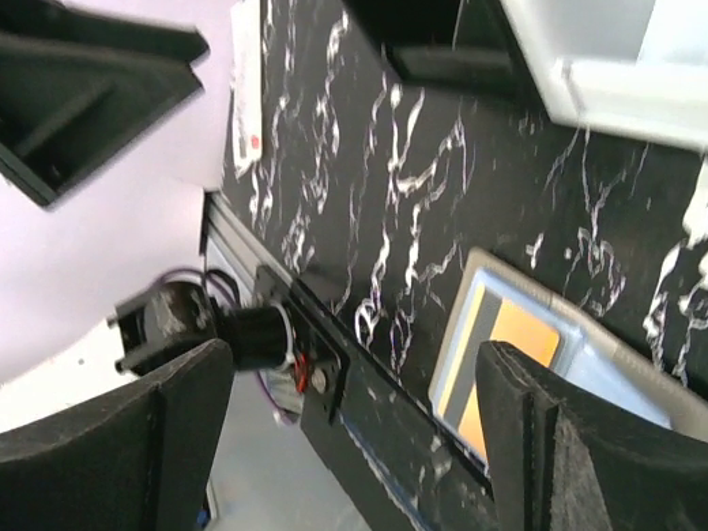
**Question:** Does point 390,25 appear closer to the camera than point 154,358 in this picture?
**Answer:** yes

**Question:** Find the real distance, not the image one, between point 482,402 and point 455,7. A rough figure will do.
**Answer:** 0.25 m

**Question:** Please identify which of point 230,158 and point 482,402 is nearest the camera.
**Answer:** point 482,402

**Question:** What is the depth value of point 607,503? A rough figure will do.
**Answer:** 0.06 m

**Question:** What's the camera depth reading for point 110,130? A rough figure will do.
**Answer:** 0.24 m

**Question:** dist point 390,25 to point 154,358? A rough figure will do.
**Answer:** 0.29 m

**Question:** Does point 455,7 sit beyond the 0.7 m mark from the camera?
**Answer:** no

